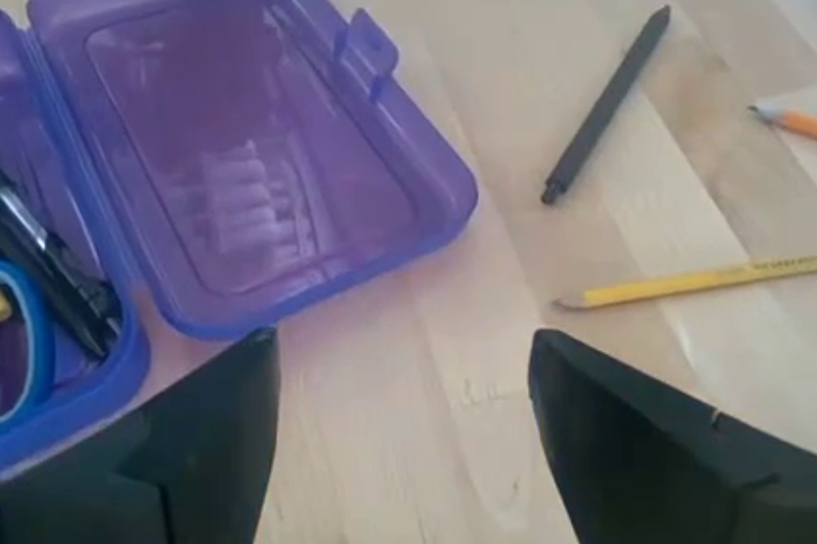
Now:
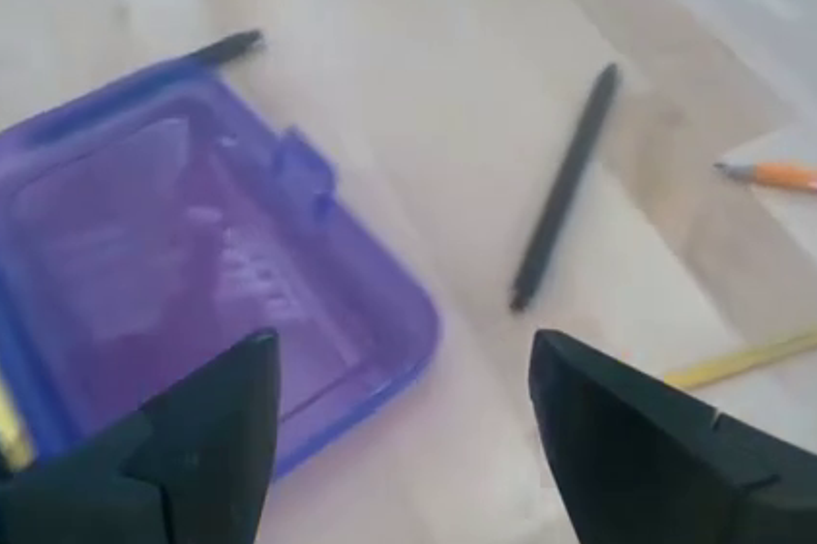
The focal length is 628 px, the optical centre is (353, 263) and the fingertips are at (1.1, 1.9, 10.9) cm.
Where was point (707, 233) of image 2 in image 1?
[731, 164]
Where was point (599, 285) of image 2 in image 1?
[626, 194]
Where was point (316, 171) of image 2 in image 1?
[381, 50]
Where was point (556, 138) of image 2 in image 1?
[604, 63]
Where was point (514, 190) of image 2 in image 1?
[558, 102]
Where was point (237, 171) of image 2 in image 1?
[302, 45]
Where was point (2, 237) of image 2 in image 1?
[75, 71]
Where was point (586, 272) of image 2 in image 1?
[616, 181]
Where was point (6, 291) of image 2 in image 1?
[74, 118]
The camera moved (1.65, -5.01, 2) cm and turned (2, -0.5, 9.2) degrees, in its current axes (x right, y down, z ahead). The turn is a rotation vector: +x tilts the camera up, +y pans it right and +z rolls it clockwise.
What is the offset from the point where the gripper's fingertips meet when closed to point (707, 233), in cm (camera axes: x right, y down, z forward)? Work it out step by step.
Match in image 1: (731, 164)
Lens distortion: small
With the camera's turn undone = (731, 164) rotated by (-2, 0.5, -9.2) degrees = (717, 126)
Shift in y = 126 - 233 = -107 px
Pixels from centre = 126 - 263 = -137 px
Depth = (focal length * move down - pixels from centre * move ahead) / shift = (628 * (-5.01) - (-137) * 2) / (-107) = (-3146.28 - (-274)) / (-107) = -2872.28 / (-107) = 26.8 cm
Right of the camera = (x - centre x) * depth / focal length = (707 - 353) * 26.8 / 628 = 15.1 cm
Down from the camera = (y - centre y) * depth / focal length = (233 - 263) * 26.8 / 628 = -1.3 cm
From the fingertips = (right, down, depth) - fingertips = (15.1, -1.3, 26.8) - (1.1, 1.9, 10.9) = (14.0, -3.2, 15.9) cm
Between the fingers? no
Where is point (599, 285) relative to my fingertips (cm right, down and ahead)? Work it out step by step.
Match in image 1: (626, 194)
Lens distortion: small
With the camera's turn undone = (626, 194) rotated by (-2, 0.5, -9.2) degrees = (618, 173)
Shift in y = 173 - 285 = -112 px
Pixels from centre = 173 - 263 = -90 px
Depth = (focal length * move down - pixels from centre * move ahead) / shift = (628 * (-5.01) - (-90) * 2) / (-112) = (-3146.28 - (-180)) / (-112) = -2966.28 / (-112) = 26.5 cm
Right of the camera = (x - centre x) * depth / focal length = (599 - 353) * 26.5 / 628 = 10.4 cm
Down from the camera = (y - centre y) * depth / focal length = (285 - 263) * 26.5 / 628 = 0.9 cm
From the fingertips = (right, down, depth) - fingertips = (10.4, 0.9, 26.5) - (1.1, 1.9, 10.9) = (9.3, -1.0, 15.6) cm
Between the fingers? no
